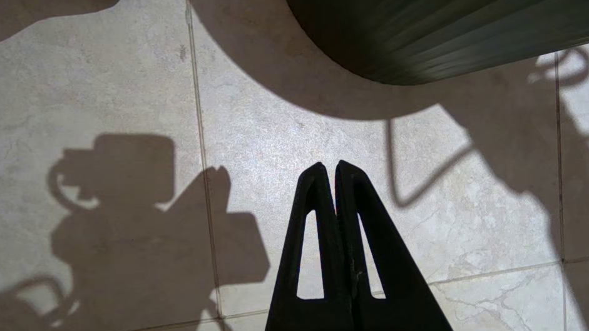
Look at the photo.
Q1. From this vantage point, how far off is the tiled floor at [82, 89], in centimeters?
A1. 28.4

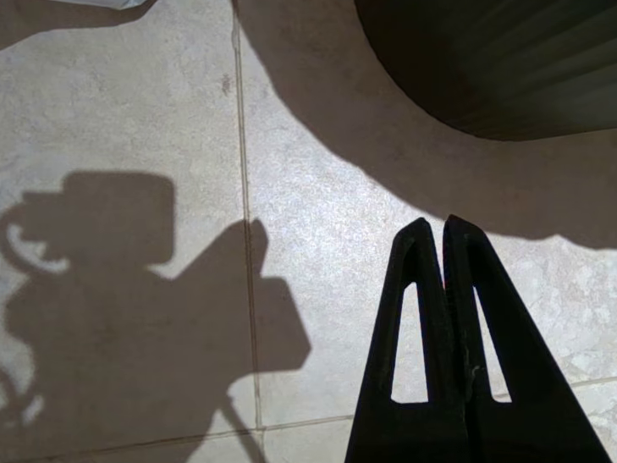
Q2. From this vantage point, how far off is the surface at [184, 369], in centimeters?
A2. 31.9

